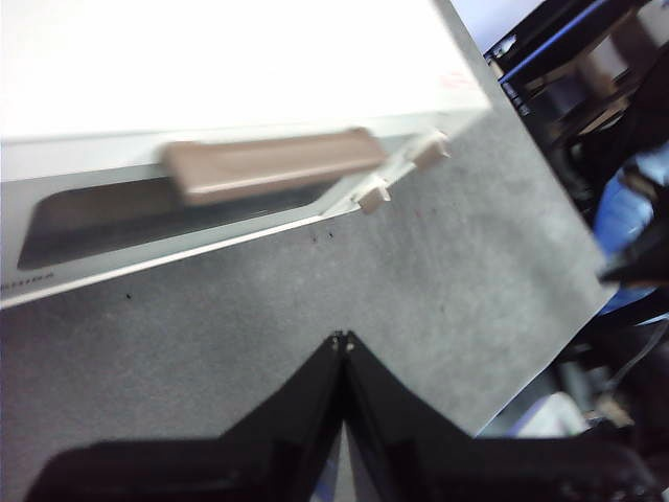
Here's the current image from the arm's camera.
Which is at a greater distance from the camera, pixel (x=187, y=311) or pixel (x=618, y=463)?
Pixel (x=187, y=311)
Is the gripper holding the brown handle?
No, it isn't.
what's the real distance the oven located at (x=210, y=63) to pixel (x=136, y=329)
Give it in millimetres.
212 mm
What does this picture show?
It shows a white appliance that looks like a toaster oven on a grey surface, with a dark gripper in the foreground.
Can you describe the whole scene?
A white, oven-like appliance with a brown handle, a dark front panel and light brown knobs sits on a grey surface. A black gripper reaches in from the bottom edge, with nothing visible in its grasp. Blurry dark, blue and white clutter fills the right side beyond the surface.
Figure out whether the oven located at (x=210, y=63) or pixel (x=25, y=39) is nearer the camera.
Pixel (x=25, y=39)
